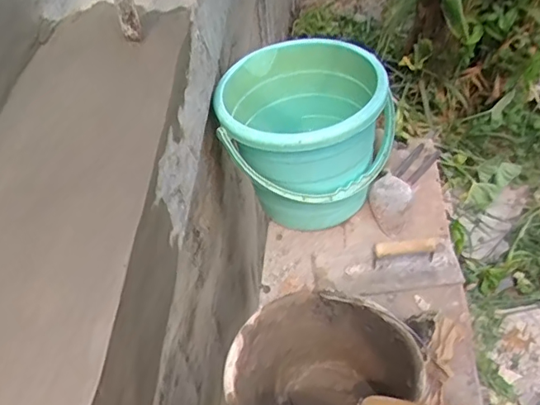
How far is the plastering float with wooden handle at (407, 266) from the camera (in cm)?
97.4
